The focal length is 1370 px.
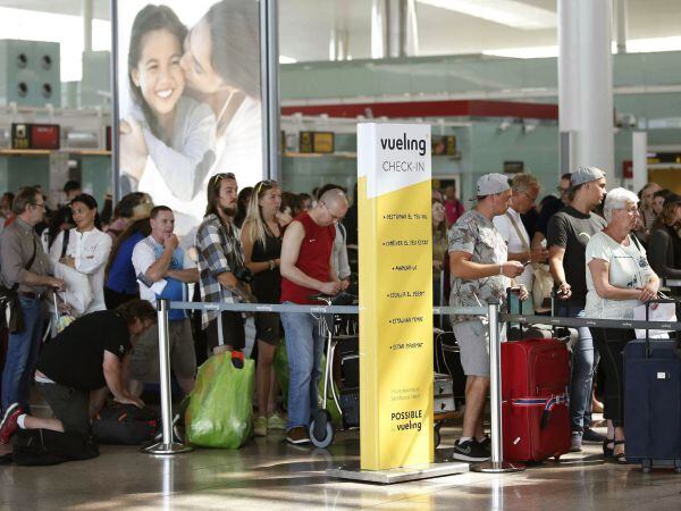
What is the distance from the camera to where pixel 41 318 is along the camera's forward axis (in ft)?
31.7

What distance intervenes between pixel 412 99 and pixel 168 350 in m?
17.3

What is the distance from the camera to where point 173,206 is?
12236 mm

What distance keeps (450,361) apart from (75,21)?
22211 millimetres

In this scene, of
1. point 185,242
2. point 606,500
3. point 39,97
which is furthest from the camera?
point 39,97

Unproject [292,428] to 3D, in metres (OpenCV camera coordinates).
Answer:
(-0.31, 1.10, 8.75)

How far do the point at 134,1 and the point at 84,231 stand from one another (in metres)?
3.23

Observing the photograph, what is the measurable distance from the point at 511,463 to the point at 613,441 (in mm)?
699

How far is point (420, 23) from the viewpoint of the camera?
1322 inches

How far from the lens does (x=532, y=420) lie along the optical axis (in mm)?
7669

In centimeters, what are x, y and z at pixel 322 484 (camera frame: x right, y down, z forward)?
(-9, 121, 728)

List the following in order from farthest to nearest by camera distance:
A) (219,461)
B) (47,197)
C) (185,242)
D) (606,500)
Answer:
(47,197)
(185,242)
(219,461)
(606,500)

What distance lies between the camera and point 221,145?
39.5 feet

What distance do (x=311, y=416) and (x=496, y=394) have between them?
5.49 feet

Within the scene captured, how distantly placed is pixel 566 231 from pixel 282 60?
991 inches

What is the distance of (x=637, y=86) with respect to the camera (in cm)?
2472

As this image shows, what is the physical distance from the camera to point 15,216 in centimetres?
972

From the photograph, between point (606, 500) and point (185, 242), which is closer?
point (606, 500)

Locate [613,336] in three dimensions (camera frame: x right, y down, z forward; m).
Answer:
(1.56, 0.46, 7.82)

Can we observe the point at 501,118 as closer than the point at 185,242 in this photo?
No

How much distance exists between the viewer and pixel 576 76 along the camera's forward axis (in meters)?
15.1

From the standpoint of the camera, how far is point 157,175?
12.3m

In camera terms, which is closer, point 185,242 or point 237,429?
point 237,429
